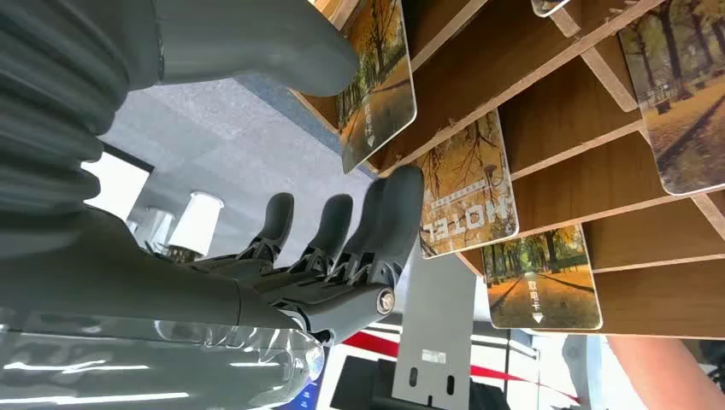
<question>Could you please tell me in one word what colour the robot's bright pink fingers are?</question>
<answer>Black</answer>
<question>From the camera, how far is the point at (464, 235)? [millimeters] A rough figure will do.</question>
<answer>199 mm</answer>
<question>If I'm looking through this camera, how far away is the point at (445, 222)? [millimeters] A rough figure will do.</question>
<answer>210 mm</answer>
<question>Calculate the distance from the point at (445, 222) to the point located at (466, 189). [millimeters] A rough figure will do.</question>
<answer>23 mm</answer>
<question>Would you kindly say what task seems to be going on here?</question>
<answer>The robotic hand seems to be taking a card from the wooden rack or placing one in it.</answer>
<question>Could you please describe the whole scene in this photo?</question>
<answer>A dark robotic hand with several fingers reaches beside a wooden rack divided into slots. Cards printed with autumn trees stick out of some of the slots. Behind them are a grey surface, a grey metal plate with slots cut in it, and part of a person's bare skin at the lower right.</answer>
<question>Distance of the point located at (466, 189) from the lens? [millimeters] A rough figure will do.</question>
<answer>199 mm</answer>
